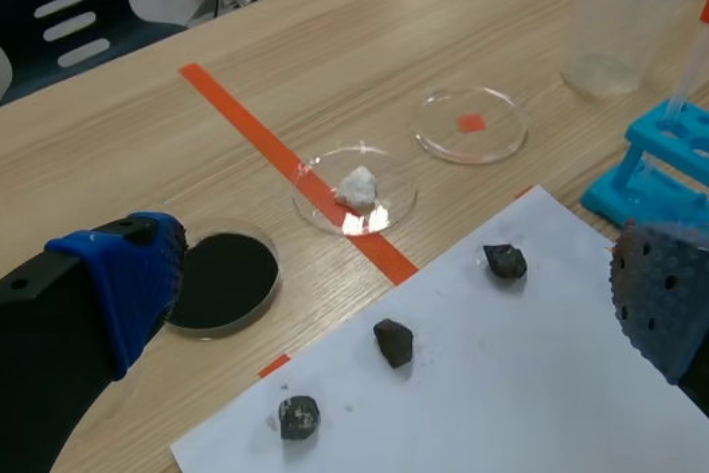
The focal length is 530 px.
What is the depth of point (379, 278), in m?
0.34
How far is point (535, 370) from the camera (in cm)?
29.7
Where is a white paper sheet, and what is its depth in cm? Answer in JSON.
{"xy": [527, 433], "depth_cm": 27.5}
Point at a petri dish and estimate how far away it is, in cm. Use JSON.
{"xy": [473, 125], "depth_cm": 43.2}
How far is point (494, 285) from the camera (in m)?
0.33
